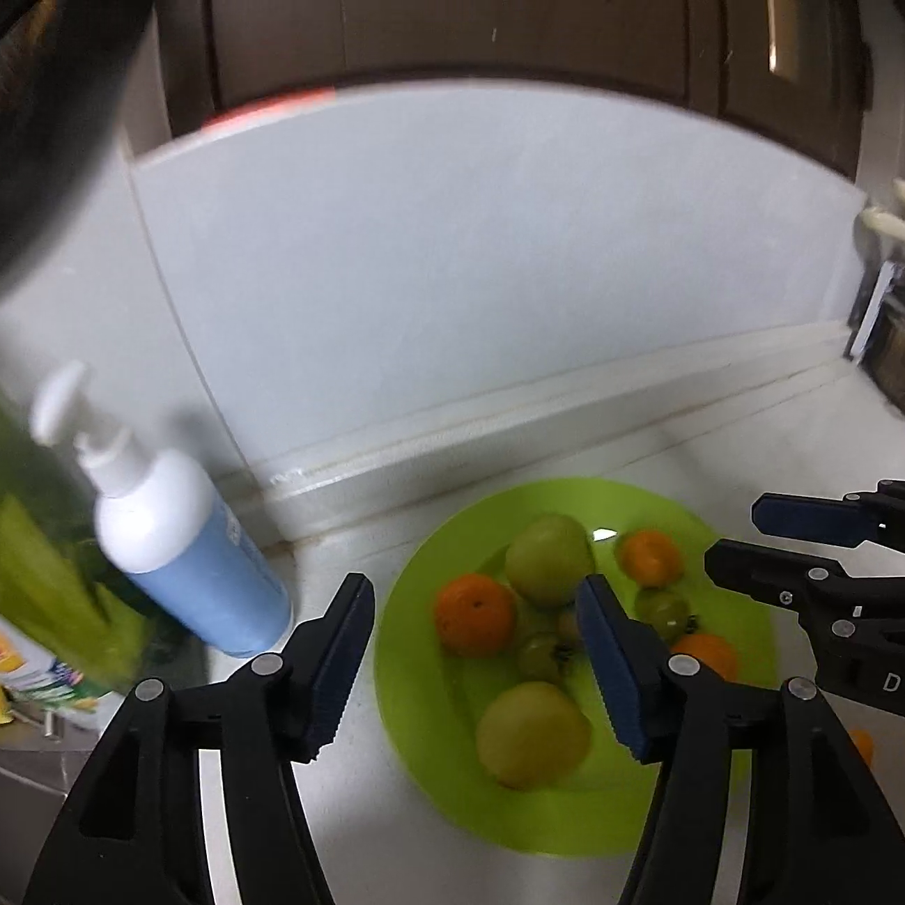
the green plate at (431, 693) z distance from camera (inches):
7.4
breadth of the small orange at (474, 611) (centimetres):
3.9
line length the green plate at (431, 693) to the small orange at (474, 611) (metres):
0.048
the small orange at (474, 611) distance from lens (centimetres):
19.4
